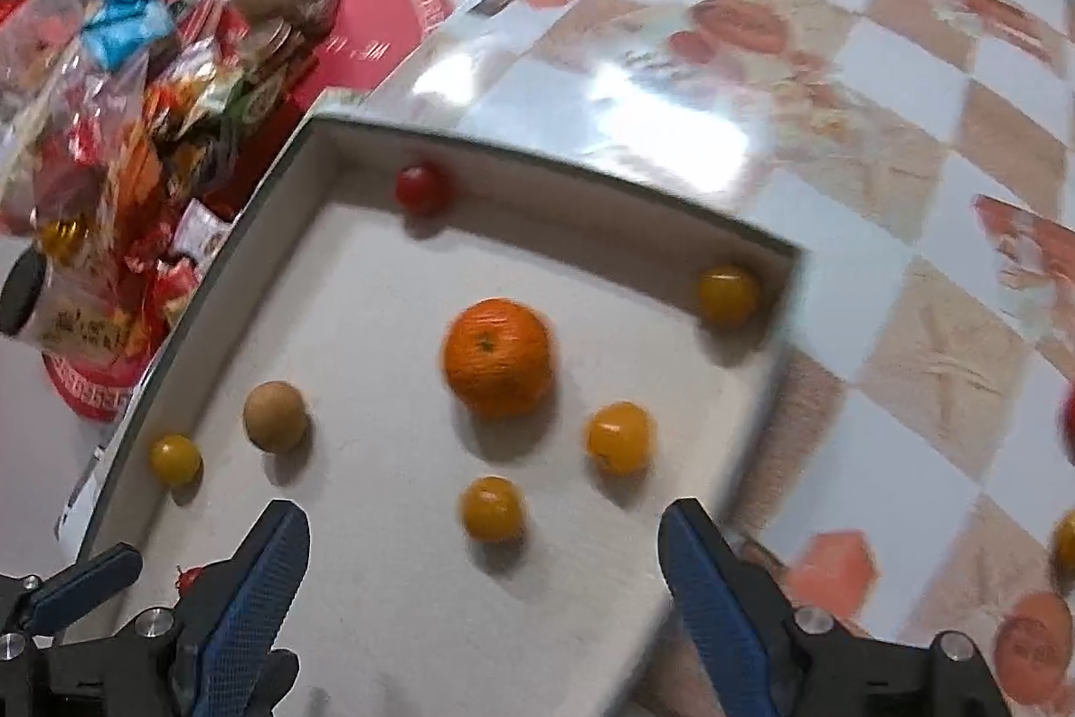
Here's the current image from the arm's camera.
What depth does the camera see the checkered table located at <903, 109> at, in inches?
6.8 inches, roughly.
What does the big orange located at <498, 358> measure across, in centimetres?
I'd say 3.5 centimetres.
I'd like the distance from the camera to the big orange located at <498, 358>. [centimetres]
The big orange located at <498, 358> sits about 16.4 centimetres away.
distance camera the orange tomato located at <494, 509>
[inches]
Estimated at 6.3 inches.
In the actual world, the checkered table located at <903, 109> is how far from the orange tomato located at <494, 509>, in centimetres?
About 24.0 centimetres apart.
